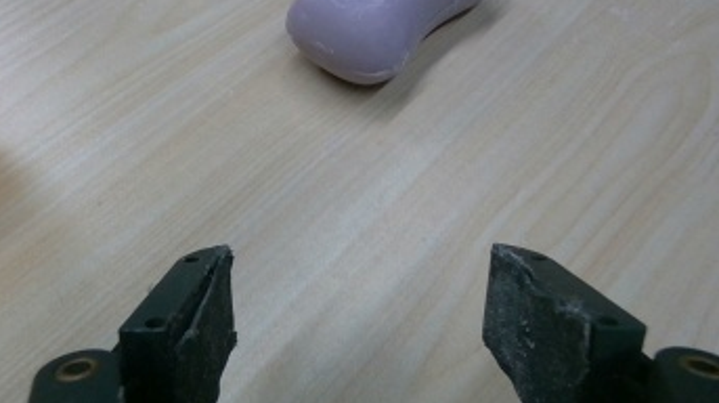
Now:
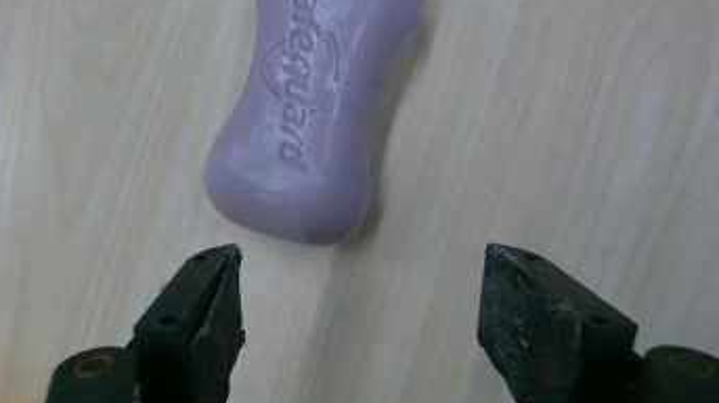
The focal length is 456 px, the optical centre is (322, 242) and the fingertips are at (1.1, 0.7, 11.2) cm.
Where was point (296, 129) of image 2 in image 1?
out of view
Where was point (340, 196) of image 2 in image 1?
[393, 25]
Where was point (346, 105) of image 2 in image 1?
out of view
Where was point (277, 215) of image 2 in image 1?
[341, 19]
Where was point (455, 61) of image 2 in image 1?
[508, 38]
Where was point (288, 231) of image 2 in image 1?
[344, 43]
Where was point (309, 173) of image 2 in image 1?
out of view
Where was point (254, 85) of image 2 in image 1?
out of view
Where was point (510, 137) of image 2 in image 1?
[534, 92]
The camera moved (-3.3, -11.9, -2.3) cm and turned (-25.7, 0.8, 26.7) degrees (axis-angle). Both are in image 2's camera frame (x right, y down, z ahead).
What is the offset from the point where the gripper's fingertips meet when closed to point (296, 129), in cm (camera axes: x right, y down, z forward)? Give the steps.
In image 1: out of view, so can't triangulate
Depth ~ 12.8 cm
Right of the camera = (x - centre x) * depth / focal length = (296 - 322) * 12.8 / 456 = -0.7 cm
Down from the camera = (y - centre y) * depth / focal length = (129 - 242) * 12.8 / 456 = -3.2 cm
Offset = (right, down, depth) - fingertips = (-0.7, -3.2, 12.8) - (1.1, 0.7, 11.2) = (-1.8, -3.9, 1.6) cm
If I closed now, would that point be between the fingertips? no
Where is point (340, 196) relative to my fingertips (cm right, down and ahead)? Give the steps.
In image 1: (393, 25)
Lens distortion: small
Without the rotation = (393, 25) rotated by (25.7, -0.8, -26.7) degrees = (203, -329)
Disparity in y = -329 - 196 = -525 px
Pixels from centre = -329 - 242 = -571 px
Depth = (focal length * move down - pixels from centre * move ahead) / disparity = (456 * (-11.9) - (-571) * (-2.3)) / (-525) = (-5426.4 - 1313.3) / (-525) = -6739.7 / (-525) = 12.8 cm
Right of the camera = (x - centre x) * depth / focal length = (340 - 322) * 12.8 / 456 = 0.5 cm
Down from the camera = (y - centre y) * depth / focal length = (196 - 242) * 12.8 / 456 = -1.3 cm
Offset = (right, down, depth) - fingertips = (0.5, -1.3, 12.8) - (1.1, 0.7, 11.2) = (-0.6, -2.0, 1.6) cm
If I closed now, would that point be between the fingertips? no
